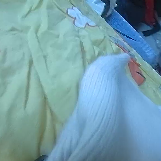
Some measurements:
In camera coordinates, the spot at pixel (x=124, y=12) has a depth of 1375 mm.
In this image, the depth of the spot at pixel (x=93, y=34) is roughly 356 mm.
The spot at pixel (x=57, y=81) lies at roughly 209 mm from the camera.
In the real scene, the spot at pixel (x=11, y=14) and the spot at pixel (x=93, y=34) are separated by 163 mm, point to point.
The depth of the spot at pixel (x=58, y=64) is 226 mm.
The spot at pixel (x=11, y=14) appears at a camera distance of 235 mm.
